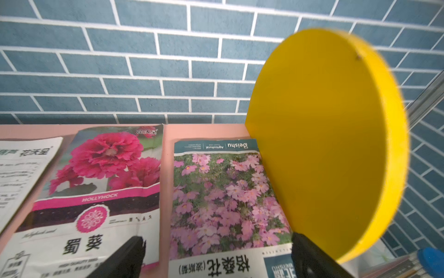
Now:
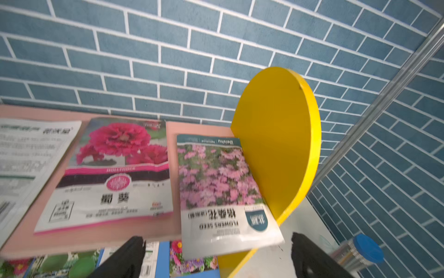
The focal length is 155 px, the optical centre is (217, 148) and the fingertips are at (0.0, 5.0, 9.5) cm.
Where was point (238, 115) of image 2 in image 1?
[255, 106]
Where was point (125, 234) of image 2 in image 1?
out of view
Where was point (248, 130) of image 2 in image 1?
[268, 124]
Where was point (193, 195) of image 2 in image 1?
[188, 235]
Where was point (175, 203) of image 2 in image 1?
[162, 249]
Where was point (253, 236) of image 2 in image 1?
out of view
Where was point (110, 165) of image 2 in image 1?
[88, 192]
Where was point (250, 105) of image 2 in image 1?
[272, 88]
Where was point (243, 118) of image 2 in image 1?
[262, 108]
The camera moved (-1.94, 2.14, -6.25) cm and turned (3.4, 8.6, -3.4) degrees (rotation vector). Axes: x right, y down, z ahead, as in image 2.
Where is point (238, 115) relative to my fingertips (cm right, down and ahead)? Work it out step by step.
Match in image 1: (255, 106)
Lens distortion: small
Corrected for the turn = (255, 106) rotated by (-3.4, -8.6, 3.4) degrees = (233, 118)
Shift in x = 233 - 238 = -5 px, too small to triangulate
Depth ~ 29.4 cm
Right of the camera ~ 4.2 cm
Down from the camera ~ -5.9 cm
From the fingertips = (right, down, depth) - fingertips = (4.2, -5.9, 29.4) - (0.0, 5.0, 9.5) = (4.2, -10.9, 19.9) cm
If I closed now, would that point be between the fingertips? no
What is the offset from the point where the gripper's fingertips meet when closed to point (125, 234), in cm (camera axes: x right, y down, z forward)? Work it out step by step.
Match in image 1: out of view, so can't triangulate
Depth ~ 14.6 cm
Right of the camera ~ -8.6 cm
Down from the camera ~ 7.5 cm
From the fingertips = (right, down, depth) - fingertips = (-8.6, 7.5, 14.6) - (0.0, 5.0, 9.5) = (-8.6, 2.5, 5.1) cm
If I closed now, would that point be between the fingertips? no
